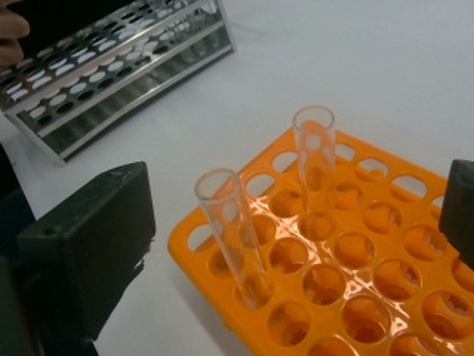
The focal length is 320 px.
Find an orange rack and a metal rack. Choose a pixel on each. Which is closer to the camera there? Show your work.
Orange rack: pixel (379, 294), depth ≈ 13.6 cm
Metal rack: pixel (92, 58), depth ≈ 31.0 cm
Comparison: 13.6 < 31.0
Answer: orange rack
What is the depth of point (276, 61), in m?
0.366
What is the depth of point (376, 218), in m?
0.162
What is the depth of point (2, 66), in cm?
31.3
